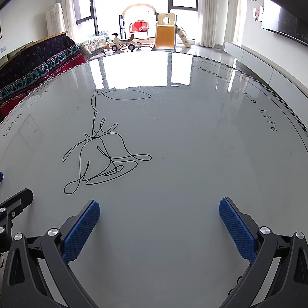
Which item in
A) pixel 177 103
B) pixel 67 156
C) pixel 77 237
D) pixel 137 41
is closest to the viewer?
pixel 77 237

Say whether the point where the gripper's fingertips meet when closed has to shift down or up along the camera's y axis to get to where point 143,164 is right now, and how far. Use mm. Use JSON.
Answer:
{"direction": "up", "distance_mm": 33}

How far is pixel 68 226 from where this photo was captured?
61mm

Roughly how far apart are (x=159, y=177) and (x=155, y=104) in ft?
0.363

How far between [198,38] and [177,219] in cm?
362.2

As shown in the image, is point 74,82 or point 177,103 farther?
point 74,82

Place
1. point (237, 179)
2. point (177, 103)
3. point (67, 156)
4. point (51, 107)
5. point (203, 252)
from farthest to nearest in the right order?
point (51, 107), point (177, 103), point (67, 156), point (237, 179), point (203, 252)

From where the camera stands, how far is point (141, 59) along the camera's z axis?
1.109 feet

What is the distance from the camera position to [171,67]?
286 millimetres

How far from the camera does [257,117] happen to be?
16.9 cm

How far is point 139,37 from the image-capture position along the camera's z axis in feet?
7.187

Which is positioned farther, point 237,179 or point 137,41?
point 137,41

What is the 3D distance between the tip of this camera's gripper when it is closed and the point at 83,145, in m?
0.104

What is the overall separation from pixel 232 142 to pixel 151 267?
14.3 centimetres

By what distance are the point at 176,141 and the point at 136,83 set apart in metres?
0.157

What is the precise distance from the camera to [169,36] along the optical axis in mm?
1856

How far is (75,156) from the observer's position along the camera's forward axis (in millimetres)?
142

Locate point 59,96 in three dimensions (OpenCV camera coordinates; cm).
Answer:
(-20.4, -12.7, 24.7)

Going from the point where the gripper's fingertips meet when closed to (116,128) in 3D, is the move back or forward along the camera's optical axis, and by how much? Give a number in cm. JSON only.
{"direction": "forward", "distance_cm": 3.7}

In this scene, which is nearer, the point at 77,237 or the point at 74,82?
the point at 77,237

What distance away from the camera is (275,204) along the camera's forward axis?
9.1 centimetres

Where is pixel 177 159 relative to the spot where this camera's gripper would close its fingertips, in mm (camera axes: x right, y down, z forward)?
(15, -37, 6)

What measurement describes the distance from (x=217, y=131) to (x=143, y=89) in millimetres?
139

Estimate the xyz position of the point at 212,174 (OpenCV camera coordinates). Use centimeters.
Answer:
(5.2, 1.8, 12.1)

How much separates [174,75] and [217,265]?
29.6cm

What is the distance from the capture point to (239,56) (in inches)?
51.60

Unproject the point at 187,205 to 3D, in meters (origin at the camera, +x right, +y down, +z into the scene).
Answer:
(0.026, 0.040, 0.105)
